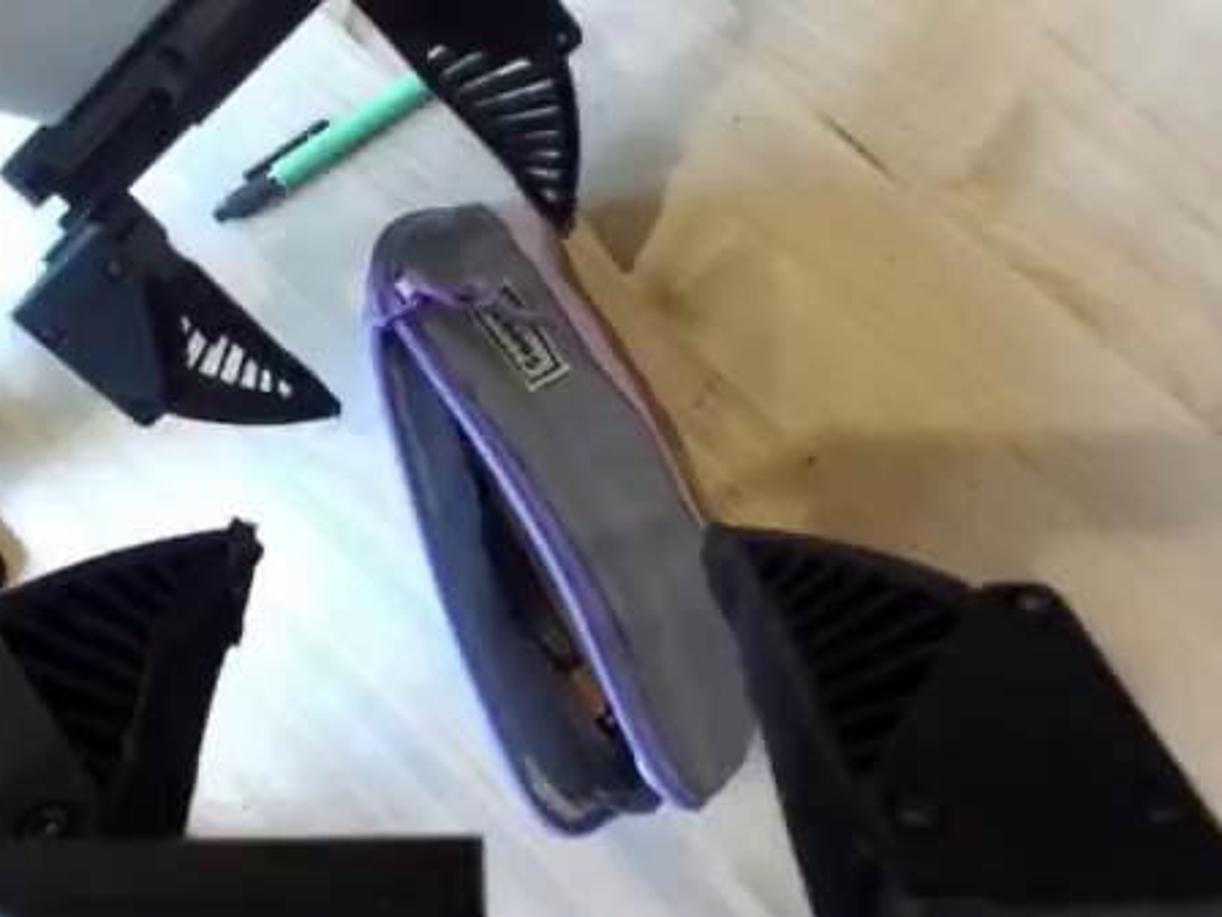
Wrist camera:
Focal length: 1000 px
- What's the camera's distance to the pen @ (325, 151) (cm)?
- About 41.1cm.
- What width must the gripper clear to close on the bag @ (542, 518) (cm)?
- About 8.8cm.
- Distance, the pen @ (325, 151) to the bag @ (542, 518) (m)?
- About 0.202m.
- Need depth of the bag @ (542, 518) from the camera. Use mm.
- About 300mm.
